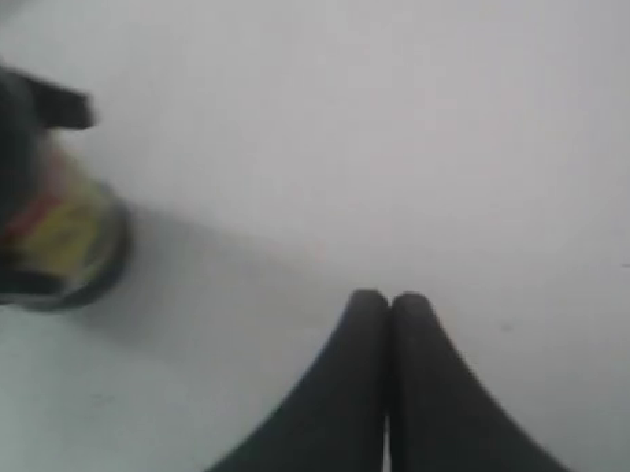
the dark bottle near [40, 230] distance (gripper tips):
0.150 metres
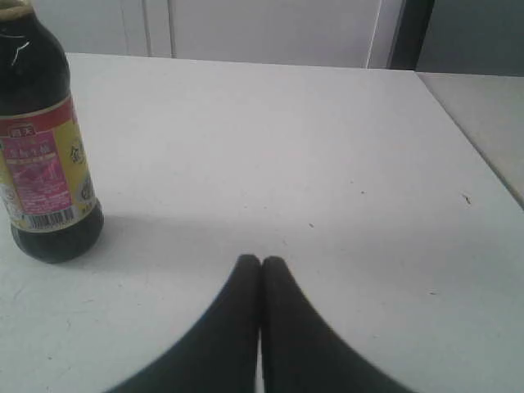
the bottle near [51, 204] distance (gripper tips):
0.221 metres
